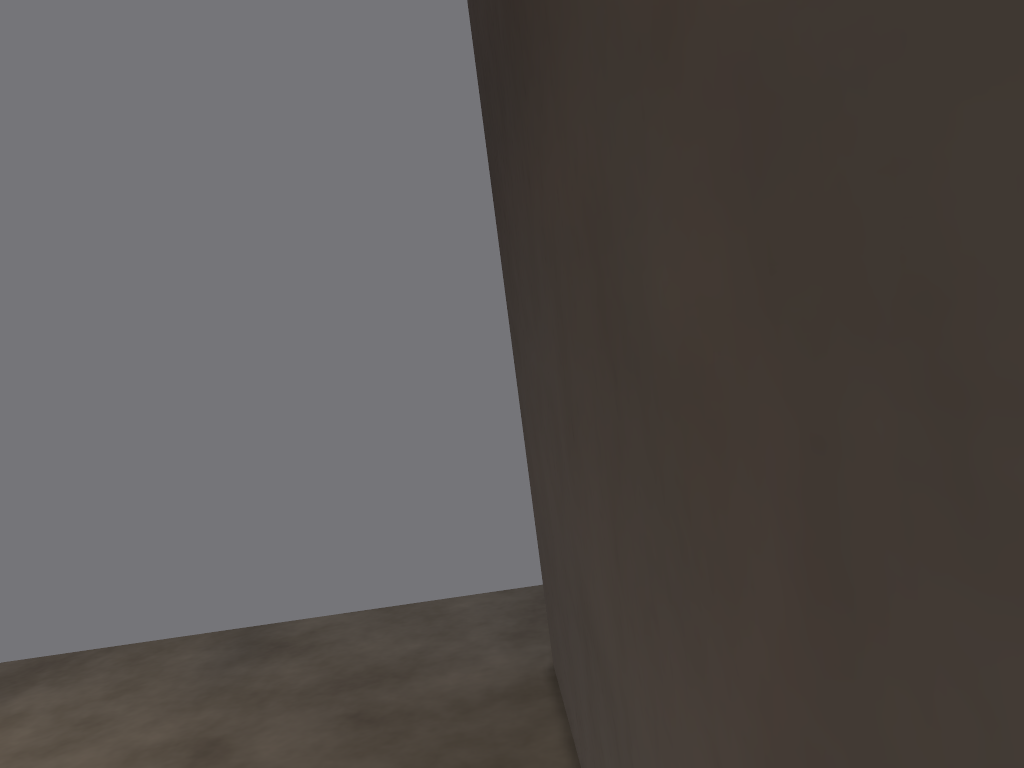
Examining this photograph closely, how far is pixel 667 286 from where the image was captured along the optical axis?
72.0 cm

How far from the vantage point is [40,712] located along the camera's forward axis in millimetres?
3342

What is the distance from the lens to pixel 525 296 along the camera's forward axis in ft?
7.19

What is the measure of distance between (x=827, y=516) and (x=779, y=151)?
0.17m

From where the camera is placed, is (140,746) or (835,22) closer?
(835,22)

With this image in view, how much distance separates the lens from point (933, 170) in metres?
0.31

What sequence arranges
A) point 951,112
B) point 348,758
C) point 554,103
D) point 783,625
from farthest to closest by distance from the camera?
point 348,758 → point 554,103 → point 783,625 → point 951,112

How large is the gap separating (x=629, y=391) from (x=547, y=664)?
2.41m

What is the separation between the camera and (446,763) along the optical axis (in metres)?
2.58

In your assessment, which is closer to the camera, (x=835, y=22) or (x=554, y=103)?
(x=835, y=22)

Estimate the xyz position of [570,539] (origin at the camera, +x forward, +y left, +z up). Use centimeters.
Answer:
(186.3, -11.2, -29.9)

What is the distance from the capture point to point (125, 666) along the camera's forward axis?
3711 millimetres

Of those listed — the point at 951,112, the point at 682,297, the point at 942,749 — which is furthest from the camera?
the point at 682,297

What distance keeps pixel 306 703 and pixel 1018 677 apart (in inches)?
121.13

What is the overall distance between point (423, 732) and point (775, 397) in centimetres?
252.4

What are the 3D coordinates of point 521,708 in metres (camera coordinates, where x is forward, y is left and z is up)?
(2.864, -0.028, -0.959)

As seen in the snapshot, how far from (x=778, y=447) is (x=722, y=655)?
25.4 cm

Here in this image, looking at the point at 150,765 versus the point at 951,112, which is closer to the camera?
the point at 951,112

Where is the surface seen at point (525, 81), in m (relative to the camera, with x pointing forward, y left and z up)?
(1.554, -0.022, 0.485)

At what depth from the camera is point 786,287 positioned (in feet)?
1.52

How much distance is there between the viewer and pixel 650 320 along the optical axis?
801mm

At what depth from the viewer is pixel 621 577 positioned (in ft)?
3.93

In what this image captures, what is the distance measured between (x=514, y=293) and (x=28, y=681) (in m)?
2.55
